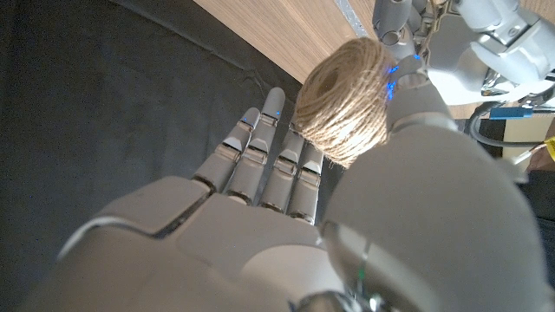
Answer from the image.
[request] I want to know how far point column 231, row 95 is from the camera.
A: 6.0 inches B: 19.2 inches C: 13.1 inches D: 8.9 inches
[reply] B
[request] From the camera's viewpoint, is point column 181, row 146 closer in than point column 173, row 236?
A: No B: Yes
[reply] A
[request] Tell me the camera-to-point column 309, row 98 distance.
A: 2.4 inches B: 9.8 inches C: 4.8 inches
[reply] C
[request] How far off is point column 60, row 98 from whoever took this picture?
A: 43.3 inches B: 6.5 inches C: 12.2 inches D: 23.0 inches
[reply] C
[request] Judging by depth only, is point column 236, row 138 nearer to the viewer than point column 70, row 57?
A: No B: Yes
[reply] B
